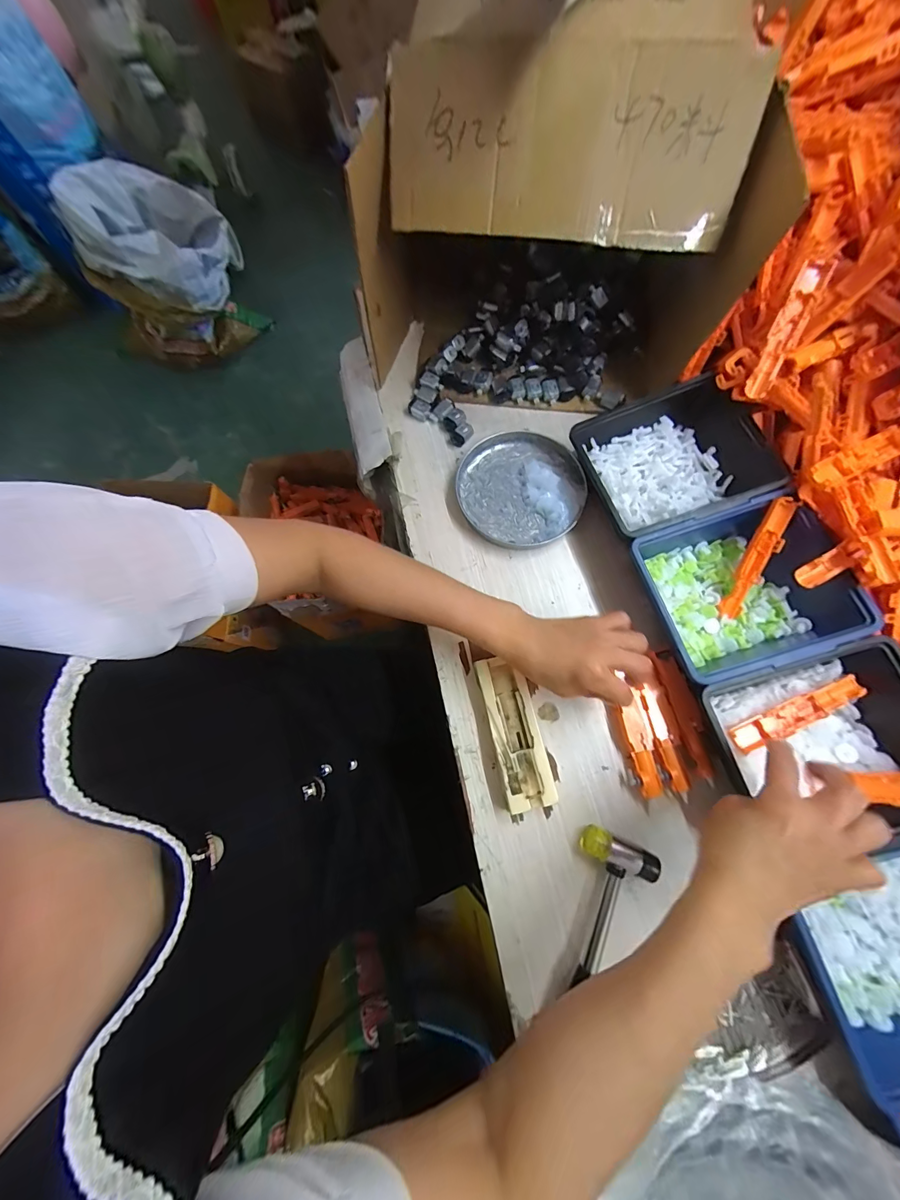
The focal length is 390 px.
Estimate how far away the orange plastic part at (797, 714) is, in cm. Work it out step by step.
Edge pixels: (734, 746), (860, 684)
True size ~ 12.5 cm
Size in pixels = sqrt((860 - 734)**2 + (746 - 684)**2) = 140 px
Depth = focal length * true size / size in pixels = 390 * 12.5 / 140 = 34.8 cm
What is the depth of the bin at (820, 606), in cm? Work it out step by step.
Edge pixels: (652, 603), (834, 541)
True size ~ 18.2 cm
Size in pixels = sqrt((834 - 652)**2 + (603 - 541)**2) = 192 px
Depth = focal length * true size / size in pixels = 390 * 18.2 / 192 = 37.0 cm
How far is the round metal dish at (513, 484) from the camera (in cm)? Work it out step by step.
Edge pixels: (454, 491), (587, 491)
True size ~ 15.4 cm
Size in pixels = 587 - 454 = 133 px
Depth = focal length * true size / size in pixels = 390 * 15.4 / 133 = 45.2 cm
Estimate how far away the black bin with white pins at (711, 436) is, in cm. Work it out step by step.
Edge pixels: (594, 490), (759, 428)
True size ~ 18.7 cm
Size in pixels = sqrt((759 - 594)**2 + (490 - 428)**2) = 176 px
Depth = focal length * true size / size in pixels = 390 * 18.7 / 176 = 41.4 cm
